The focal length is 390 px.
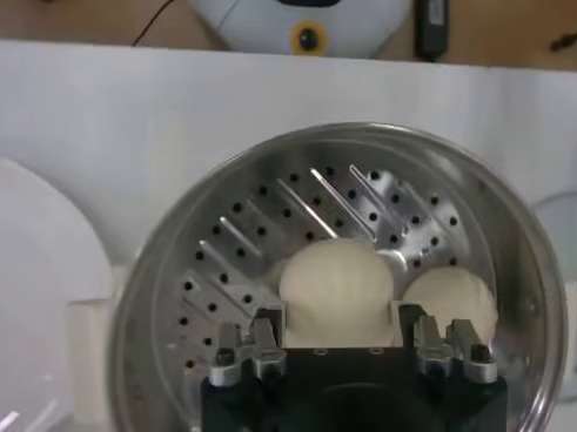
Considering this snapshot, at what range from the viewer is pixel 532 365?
0.27m

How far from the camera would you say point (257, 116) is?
0.43 m

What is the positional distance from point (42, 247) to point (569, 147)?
2.050 ft

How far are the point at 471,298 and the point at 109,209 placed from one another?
1.206 ft

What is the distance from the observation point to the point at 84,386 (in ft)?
0.84

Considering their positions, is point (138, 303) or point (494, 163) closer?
point (138, 303)

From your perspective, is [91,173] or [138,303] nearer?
[138,303]

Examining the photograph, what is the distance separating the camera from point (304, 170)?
294 mm

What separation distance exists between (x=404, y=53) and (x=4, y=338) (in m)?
1.17

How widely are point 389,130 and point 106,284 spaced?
0.34 meters

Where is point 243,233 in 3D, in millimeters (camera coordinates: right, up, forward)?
(-33, -13, 298)

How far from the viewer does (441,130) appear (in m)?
0.45

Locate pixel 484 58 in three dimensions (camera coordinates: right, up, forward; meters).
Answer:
(0.621, 0.500, 1.176)

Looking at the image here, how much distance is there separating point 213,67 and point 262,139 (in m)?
0.09

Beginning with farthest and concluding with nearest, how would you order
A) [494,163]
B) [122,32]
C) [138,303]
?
[122,32]
[494,163]
[138,303]

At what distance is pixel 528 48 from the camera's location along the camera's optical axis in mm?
1180

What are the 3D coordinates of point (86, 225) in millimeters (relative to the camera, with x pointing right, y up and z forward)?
(-205, -10, 411)

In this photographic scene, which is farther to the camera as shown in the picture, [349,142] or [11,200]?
[11,200]

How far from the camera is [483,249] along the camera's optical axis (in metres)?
0.30

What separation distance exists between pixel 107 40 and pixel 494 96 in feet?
3.38

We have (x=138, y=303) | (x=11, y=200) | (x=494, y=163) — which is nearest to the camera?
(x=138, y=303)

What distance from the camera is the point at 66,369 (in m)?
0.44

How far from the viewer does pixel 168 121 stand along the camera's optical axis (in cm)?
42.6
